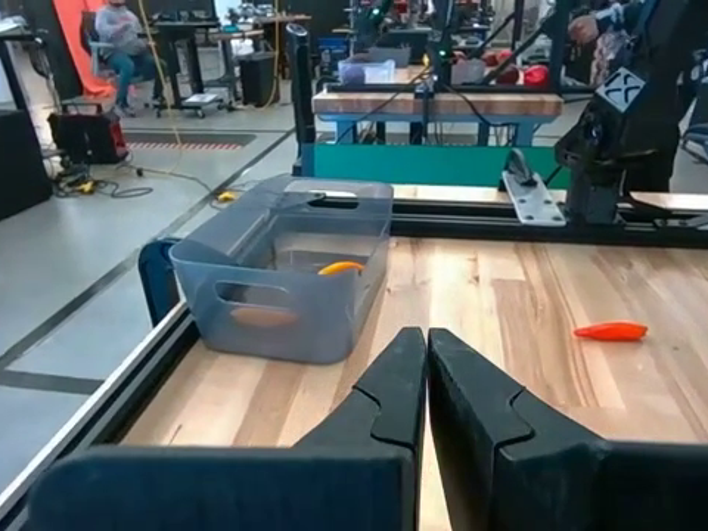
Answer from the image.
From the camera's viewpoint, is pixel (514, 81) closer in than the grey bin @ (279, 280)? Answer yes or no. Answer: no
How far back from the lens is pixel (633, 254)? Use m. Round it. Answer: ~0.49 m
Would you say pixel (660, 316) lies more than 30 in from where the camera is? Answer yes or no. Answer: no
